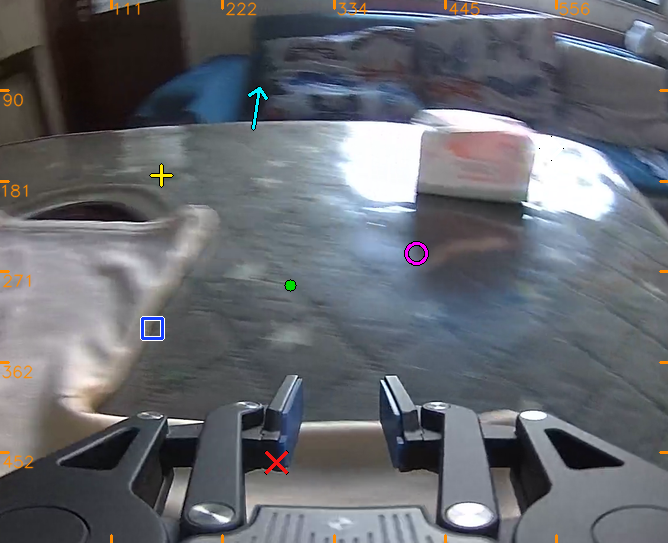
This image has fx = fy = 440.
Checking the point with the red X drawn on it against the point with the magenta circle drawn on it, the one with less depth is the point with the red X drawn on it.
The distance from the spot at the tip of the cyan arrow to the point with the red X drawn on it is 177.0 centimeters.
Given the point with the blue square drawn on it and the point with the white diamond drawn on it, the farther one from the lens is the point with the white diamond drawn on it.
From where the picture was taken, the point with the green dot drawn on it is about 29.7 centimeters away.
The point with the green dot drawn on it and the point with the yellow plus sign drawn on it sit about 24.9 centimeters from each other.
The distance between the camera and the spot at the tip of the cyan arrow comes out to 165.3 centimeters.
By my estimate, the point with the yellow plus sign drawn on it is 45.0 centimeters from the camera.
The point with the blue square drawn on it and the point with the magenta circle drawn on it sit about 19.4 centimeters from each other.
